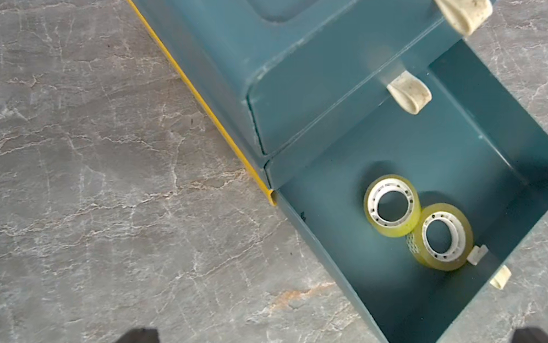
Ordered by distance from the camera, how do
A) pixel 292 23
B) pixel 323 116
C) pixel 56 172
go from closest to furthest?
pixel 292 23
pixel 323 116
pixel 56 172

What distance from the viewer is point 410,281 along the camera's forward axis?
0.289 metres

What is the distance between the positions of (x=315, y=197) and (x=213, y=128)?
0.102 metres

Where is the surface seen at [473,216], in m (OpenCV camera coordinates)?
(0.170, 0.036, 0.295)

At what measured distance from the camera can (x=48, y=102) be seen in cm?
33.2

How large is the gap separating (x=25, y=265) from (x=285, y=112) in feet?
0.893

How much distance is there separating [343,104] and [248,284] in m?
0.177

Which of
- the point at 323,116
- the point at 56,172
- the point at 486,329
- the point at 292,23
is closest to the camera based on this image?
the point at 292,23

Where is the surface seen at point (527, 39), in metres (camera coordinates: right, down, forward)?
(0.251, -0.122, 0.325)

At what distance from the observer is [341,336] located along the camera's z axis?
286 millimetres

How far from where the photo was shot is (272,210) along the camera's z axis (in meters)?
0.306

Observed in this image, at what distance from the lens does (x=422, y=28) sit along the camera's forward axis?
0.499 feet

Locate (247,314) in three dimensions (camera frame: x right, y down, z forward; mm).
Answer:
(-16, 99, 293)

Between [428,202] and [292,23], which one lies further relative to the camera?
[428,202]

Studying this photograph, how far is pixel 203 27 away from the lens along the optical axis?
0.093 meters

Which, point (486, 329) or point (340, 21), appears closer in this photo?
point (340, 21)

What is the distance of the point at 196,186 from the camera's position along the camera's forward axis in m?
0.313

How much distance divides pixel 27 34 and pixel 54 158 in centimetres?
10.9

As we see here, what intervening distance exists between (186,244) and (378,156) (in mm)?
168

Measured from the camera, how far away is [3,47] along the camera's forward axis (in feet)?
1.125

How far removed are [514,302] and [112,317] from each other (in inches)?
12.12

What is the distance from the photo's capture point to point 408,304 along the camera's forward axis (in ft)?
0.938

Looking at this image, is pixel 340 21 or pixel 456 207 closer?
pixel 340 21
